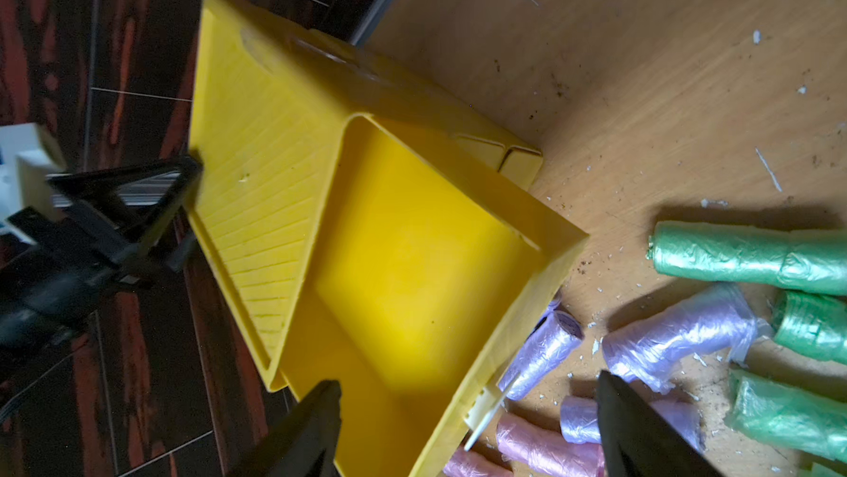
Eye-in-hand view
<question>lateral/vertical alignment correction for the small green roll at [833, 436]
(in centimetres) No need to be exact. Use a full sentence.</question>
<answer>Getting the TCP in line with the small green roll at [833, 436] takes 23 cm to the right and 11 cm down.</answer>
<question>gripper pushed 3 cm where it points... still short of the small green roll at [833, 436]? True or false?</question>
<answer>true</answer>
